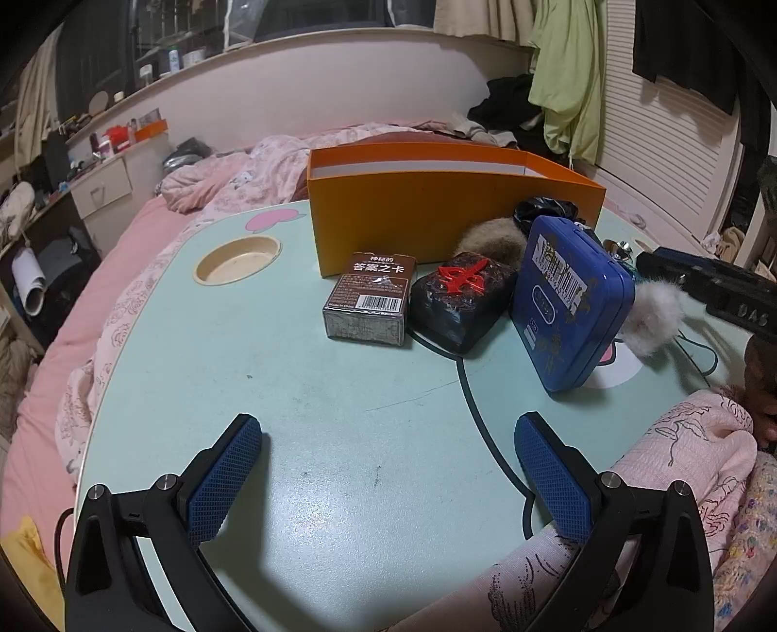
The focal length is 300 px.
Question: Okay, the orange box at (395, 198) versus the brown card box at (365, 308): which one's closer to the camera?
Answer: the brown card box

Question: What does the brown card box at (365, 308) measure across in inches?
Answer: 1.5 inches

